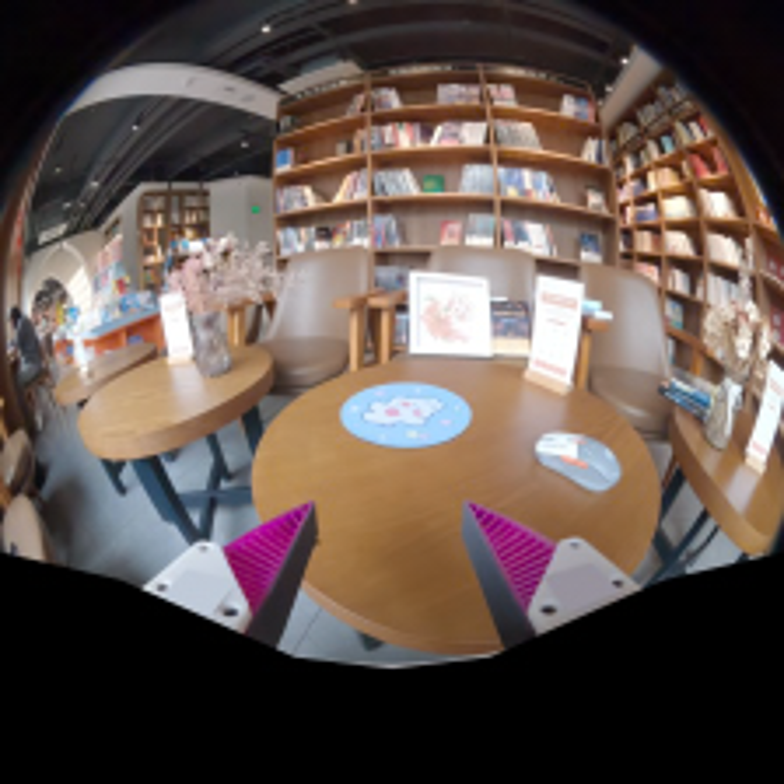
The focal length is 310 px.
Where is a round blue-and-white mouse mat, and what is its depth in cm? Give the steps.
Location: (407, 414)
Edge pixels: (341, 414), (470, 414)
Apparent span = 470 - 341 = 129 px
Physical span: about 20.3 cm
Distance from the camera = focal length * physical span / apparent span = 310 * 20.3 / 129 = 48.8 cm
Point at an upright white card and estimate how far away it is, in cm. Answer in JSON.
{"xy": [176, 327], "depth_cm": 71.9}
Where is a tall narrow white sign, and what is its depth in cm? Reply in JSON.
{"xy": [554, 330], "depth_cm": 53.1}
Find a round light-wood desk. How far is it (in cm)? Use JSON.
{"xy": [393, 502], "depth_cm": 30.8}
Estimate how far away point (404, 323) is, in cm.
197.6
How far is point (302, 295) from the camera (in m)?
1.33
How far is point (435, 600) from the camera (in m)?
0.20
